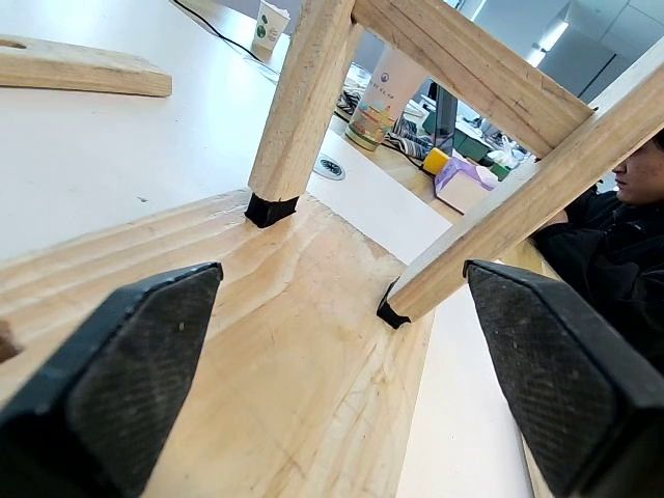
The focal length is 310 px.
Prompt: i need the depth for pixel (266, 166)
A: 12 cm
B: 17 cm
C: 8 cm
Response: B: 17 cm

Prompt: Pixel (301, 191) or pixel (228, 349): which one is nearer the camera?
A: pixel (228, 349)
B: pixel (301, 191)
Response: A: pixel (228, 349)

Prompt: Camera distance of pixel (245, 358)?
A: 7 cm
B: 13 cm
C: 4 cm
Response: B: 13 cm

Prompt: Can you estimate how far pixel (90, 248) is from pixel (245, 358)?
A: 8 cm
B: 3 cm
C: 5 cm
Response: A: 8 cm

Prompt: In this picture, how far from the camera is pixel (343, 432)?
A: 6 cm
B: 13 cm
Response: B: 13 cm

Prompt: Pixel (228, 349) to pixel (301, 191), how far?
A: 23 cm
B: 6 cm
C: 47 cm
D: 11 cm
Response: D: 11 cm

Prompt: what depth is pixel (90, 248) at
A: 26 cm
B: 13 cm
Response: B: 13 cm

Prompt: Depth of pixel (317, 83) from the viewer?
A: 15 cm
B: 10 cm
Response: A: 15 cm

